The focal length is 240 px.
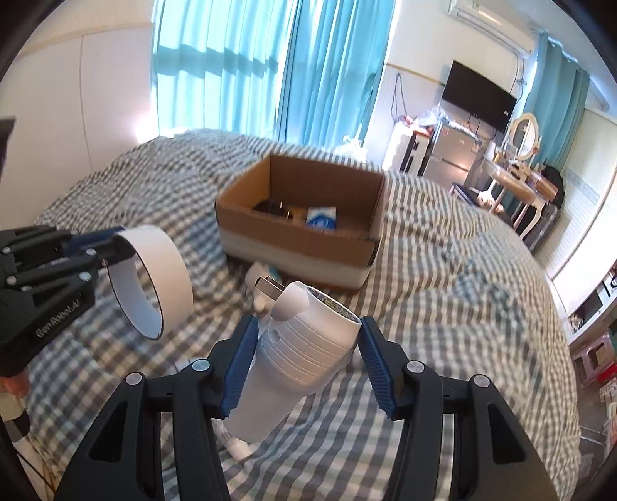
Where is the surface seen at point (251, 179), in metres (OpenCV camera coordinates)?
(-0.094, -0.133, 0.376)

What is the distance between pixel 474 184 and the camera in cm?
180.3

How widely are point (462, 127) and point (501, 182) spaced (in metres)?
0.79

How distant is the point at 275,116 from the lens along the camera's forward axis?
81.23 inches

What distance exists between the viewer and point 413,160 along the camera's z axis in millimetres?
1664

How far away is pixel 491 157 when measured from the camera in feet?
5.10

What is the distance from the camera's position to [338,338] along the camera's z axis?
10.1cm

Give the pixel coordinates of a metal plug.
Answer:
(270, 288)

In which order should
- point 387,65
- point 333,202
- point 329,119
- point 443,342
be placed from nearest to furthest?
point 443,342, point 333,202, point 387,65, point 329,119

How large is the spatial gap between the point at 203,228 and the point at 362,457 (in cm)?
38.7

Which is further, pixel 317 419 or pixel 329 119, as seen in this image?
pixel 329 119

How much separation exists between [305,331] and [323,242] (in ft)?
0.62

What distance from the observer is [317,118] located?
2088 millimetres

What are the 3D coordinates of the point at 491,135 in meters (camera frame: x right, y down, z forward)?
(1.779, -1.194, 1.549)

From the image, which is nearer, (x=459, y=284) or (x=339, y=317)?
(x=339, y=317)

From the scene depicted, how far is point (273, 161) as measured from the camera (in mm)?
422

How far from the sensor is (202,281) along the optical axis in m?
0.30

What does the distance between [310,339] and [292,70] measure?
2464mm
